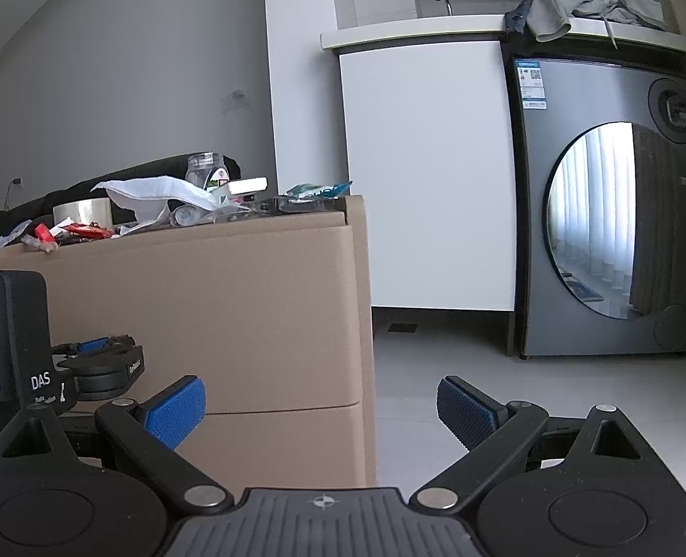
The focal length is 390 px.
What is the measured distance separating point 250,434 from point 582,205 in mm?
883

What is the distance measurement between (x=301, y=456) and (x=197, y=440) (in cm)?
9.7

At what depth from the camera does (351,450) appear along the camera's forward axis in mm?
336

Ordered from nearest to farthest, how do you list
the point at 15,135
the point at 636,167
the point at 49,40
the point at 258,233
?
the point at 258,233
the point at 636,167
the point at 49,40
the point at 15,135

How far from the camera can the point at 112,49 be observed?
5.906 ft

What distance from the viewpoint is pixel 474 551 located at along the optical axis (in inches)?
1.77

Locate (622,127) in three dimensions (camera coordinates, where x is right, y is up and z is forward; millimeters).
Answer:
(694, 374, 734)

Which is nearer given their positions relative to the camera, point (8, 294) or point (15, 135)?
point (8, 294)

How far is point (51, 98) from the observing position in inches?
81.12

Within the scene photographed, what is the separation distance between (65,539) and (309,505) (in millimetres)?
40

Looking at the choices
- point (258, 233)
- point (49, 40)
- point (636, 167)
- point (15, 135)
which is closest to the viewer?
point (258, 233)

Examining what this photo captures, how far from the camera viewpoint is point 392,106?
96.4cm

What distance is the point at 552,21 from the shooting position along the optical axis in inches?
27.94

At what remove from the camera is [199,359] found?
1.005 ft

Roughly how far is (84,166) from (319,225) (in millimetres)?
2496

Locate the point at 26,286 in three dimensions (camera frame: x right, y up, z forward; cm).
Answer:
(-13.4, -0.2, 12.7)

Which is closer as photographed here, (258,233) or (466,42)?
(258,233)

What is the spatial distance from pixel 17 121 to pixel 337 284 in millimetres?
3607

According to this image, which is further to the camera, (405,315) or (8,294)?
(405,315)

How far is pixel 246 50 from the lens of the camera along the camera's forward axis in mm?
1594

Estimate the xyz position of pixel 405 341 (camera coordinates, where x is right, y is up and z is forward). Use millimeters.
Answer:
(193, -192, 1194)

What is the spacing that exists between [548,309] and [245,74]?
159.0cm

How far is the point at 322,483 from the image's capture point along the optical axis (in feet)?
1.115
